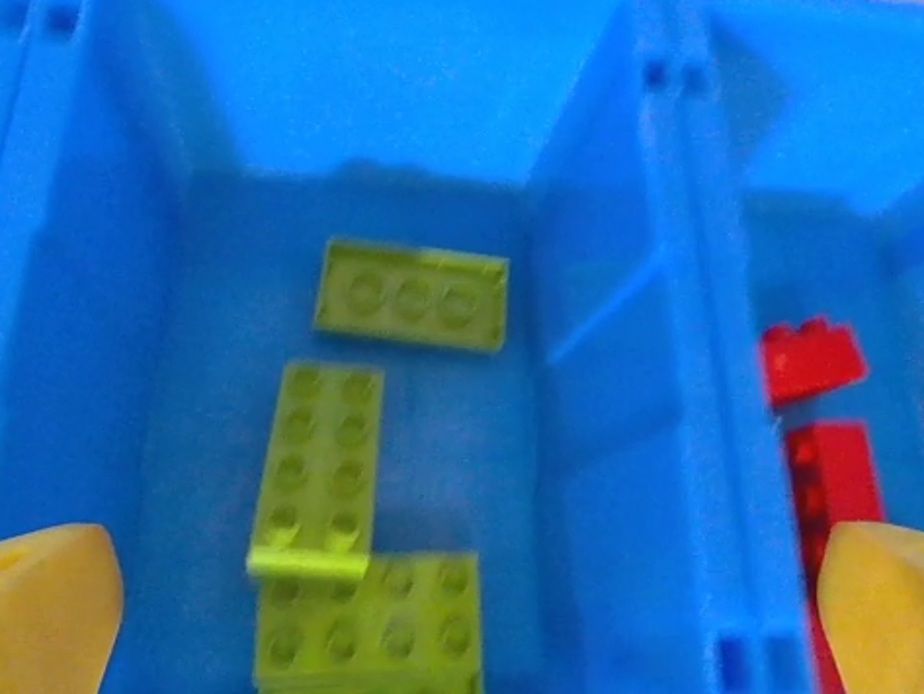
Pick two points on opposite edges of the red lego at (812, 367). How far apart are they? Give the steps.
Physical size ≈ 2.3 cm
Opposite edges: (800, 328), (820, 391)
Size in the image = √((820 - 800)² + (391 - 328)²) = 66 px
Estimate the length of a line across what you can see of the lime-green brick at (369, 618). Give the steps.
Physical size ≈ 6.2 cm
Opposite edges: (259, 626), (479, 611)
Size in the image = √((479 - 259)² + (626 - 611)²) = 221 px
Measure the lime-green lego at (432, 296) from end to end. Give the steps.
Physical size ≈ 6.5 cm
Opposite edges: (323, 283), (507, 306)
Size in the image = √((507 - 323)² + (306 - 283)²) = 185 px
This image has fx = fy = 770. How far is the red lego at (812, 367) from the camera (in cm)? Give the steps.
Distance = focal length · physical size / size in the image = 770 · 2.3 / 66 = 26.8 cm
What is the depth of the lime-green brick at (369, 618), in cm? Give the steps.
Distance = focal length · physical size / size in the image = 770 · 6.2 / 221 = 21.6 cm
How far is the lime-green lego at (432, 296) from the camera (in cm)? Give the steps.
Distance = focal length · physical size / size in the image = 770 · 6.5 / 185 = 27.1 cm
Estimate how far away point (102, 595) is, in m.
0.091
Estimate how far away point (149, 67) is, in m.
0.231
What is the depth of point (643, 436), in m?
0.186
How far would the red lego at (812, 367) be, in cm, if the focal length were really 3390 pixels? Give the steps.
Distance = focal length · physical size / size in the image = 3390 · 2.3 / 66 = 118.1 cm
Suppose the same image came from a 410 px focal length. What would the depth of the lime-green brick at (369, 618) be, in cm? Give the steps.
Distance = focal length · physical size / size in the image = 410 · 6.2 / 221 = 11.5 cm
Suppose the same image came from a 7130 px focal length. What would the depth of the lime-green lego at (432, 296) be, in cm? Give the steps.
Distance = focal length · physical size / size in the image = 7130 · 6.5 / 185 = 250.5 cm
